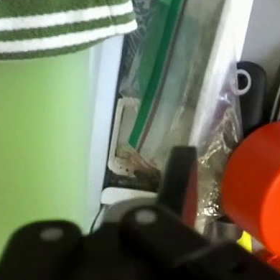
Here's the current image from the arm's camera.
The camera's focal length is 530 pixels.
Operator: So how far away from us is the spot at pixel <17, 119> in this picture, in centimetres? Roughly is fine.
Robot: Roughly 38 centimetres from the viewpoint.
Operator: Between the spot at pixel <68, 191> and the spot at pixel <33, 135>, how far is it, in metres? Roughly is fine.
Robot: Just about 0.05 metres.
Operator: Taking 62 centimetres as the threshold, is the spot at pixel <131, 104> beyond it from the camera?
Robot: no
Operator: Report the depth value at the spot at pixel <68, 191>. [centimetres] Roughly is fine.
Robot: About 41 centimetres.
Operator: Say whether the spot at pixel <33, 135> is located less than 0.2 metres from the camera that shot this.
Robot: no
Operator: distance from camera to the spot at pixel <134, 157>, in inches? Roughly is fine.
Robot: Maybe 16 inches.
